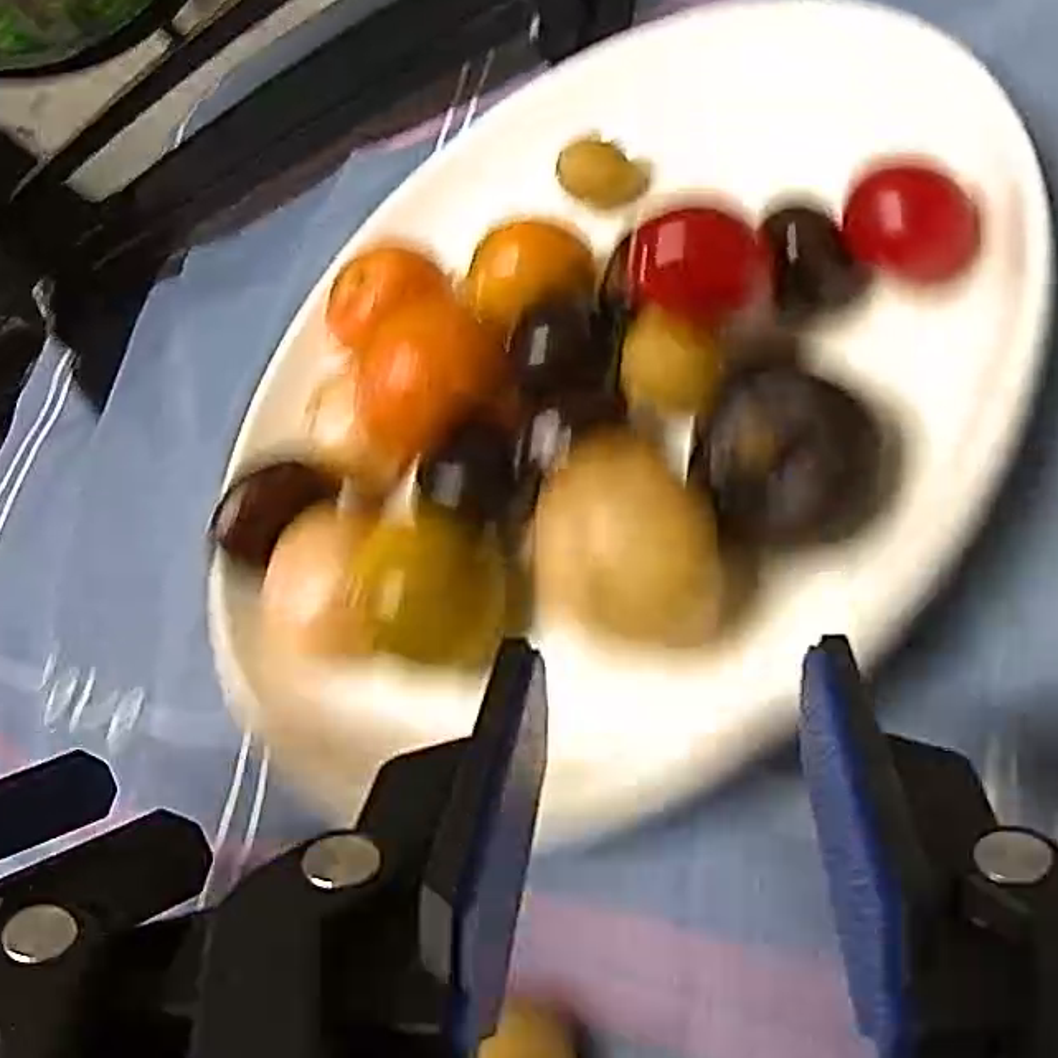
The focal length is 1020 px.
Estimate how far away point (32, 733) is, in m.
0.351
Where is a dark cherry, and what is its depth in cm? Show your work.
Position in the image: (814, 268)
Endpoints: (805, 204), (824, 314)
Apparent size = √((824 - 805)² + (314 - 204)²) = 112 px
Physical size ≈ 2.7 cm
Distance from the camera = focal length · physical size / apparent size = 1020 · 2.7 / 112 = 24.6 cm
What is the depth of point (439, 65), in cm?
40.8
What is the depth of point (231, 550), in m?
0.265
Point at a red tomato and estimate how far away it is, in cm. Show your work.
Position in the image: (905, 223)
Endpoints: (847, 198), (977, 241)
Apparent size = √((977 - 847)² + (241 - 198)²) = 137 px
Physical size ≈ 3.1 cm
Distance from the camera = focal length · physical size / apparent size = 1020 · 3.1 / 137 = 23.1 cm
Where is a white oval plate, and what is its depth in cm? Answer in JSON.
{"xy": [776, 96], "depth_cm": 28.9}
